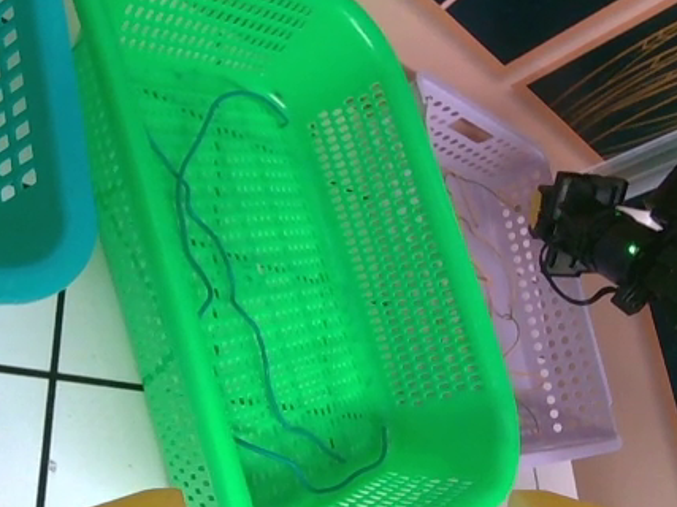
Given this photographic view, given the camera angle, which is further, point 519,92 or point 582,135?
point 582,135

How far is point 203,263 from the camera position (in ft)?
1.32

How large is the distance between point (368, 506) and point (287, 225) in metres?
0.21

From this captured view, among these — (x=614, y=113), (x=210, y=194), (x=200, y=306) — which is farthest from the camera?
(x=614, y=113)

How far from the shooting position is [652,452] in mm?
698

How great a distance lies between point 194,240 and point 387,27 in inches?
11.51

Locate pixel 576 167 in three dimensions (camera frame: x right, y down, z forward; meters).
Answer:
(0.306, -0.110, 0.812)

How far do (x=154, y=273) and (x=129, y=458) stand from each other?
12.1 cm

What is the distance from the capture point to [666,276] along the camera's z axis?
1.555ft

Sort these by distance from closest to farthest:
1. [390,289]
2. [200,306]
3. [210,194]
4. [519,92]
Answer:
[200,306] < [210,194] < [390,289] < [519,92]

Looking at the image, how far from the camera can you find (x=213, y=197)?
0.43m

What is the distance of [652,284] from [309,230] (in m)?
0.27

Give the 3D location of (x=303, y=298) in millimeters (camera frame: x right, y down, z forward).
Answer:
(-26, 34, 460)

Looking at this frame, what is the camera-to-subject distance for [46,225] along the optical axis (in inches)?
9.16

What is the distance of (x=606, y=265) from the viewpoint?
1.737 ft

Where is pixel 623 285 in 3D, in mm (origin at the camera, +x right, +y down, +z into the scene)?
(236, 27, 515)

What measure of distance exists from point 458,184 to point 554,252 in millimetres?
142

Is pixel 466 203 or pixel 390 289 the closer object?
pixel 390 289

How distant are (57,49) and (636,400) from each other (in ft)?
2.32

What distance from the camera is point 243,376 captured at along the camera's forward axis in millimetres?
394

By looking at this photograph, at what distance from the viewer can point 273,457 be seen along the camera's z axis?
387 mm

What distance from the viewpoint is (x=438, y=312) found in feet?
1.53

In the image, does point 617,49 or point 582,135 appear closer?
point 617,49
